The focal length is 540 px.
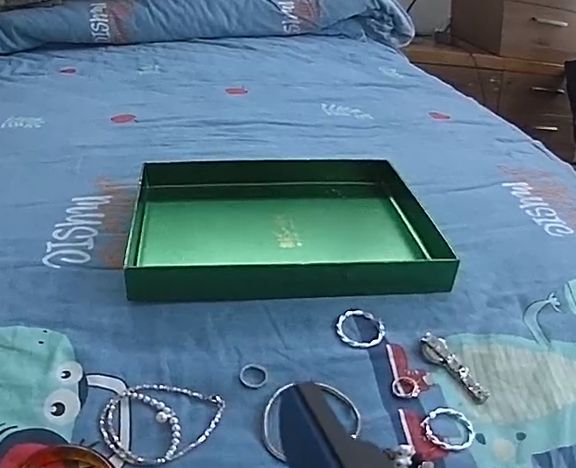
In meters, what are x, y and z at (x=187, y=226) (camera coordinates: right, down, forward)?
(-0.105, -0.008, 0.557)

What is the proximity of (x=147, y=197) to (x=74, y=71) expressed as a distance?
2.385ft

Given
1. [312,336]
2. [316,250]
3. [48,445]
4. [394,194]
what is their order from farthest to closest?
[394,194] > [316,250] > [312,336] > [48,445]

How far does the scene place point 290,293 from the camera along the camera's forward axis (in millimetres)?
465

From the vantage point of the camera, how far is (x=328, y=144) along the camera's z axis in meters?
0.805

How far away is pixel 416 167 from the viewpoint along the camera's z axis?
29.29 inches

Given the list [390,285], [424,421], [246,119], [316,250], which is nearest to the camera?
[424,421]

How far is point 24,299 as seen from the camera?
0.437 metres

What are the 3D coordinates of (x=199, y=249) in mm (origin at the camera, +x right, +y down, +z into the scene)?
(-86, 15, 521)

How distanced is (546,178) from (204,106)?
0.582 meters

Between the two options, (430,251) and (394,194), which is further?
(394,194)

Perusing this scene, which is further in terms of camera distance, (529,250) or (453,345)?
(529,250)

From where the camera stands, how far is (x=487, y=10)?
1859 mm

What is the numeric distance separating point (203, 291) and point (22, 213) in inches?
10.59

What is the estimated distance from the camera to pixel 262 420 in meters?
0.361

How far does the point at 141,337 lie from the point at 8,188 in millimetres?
346

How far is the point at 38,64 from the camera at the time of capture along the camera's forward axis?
4.047 feet

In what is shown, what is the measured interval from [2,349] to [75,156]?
1.283 feet

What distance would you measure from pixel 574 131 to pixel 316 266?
1.772m

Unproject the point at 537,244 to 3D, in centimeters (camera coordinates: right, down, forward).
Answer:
(29.2, 1.1, 57.4)

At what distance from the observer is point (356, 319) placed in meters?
0.449

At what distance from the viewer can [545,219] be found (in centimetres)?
63.0
